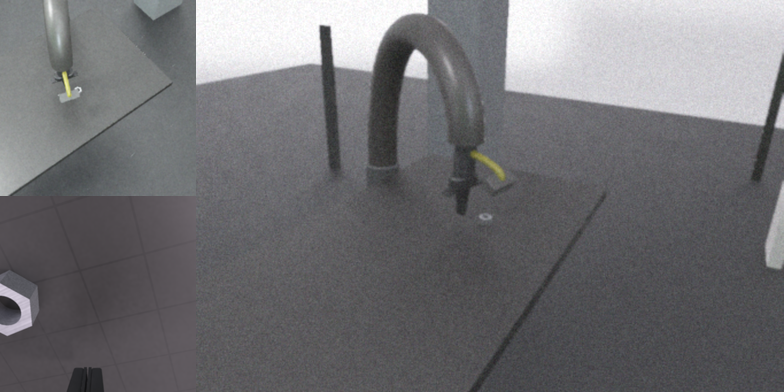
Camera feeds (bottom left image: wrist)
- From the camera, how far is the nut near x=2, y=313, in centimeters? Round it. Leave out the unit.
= 14
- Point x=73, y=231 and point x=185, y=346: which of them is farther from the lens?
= point x=185, y=346
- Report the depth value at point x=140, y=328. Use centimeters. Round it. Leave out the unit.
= 14
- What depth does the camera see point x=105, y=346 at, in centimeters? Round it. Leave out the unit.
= 15
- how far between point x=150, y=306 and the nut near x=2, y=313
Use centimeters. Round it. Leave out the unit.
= 7
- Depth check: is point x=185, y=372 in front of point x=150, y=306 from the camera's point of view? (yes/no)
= No
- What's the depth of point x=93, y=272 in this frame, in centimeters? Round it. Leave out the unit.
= 13
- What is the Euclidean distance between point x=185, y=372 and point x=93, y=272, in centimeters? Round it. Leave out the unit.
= 8
